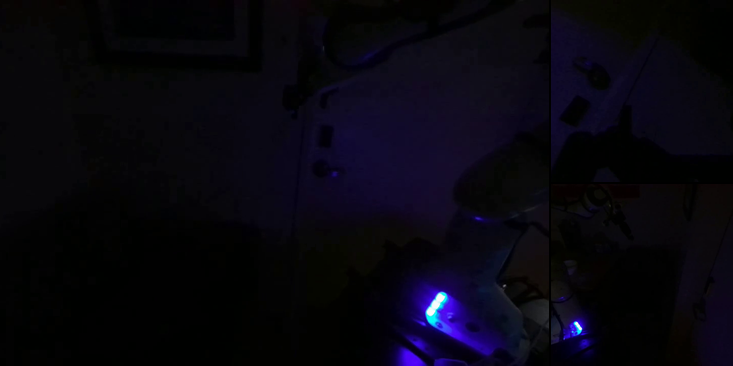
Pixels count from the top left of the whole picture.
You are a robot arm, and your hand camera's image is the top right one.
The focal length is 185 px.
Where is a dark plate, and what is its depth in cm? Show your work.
Location: (575, 111)
Edge pixels: (566, 123), (584, 98)
Span in the image = sqrt((584 - 566)^2 + (123 - 98)^2) = 31 px
Physical span ≈ 10.0 cm
Depth = focal length * physical span / span in the image = 185 * 10.0 / 31 = 59.7 cm
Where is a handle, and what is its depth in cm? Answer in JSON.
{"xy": [598, 77], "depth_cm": 66.6}
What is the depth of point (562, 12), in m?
0.825
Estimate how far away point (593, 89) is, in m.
0.660
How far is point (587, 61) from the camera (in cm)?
69.2
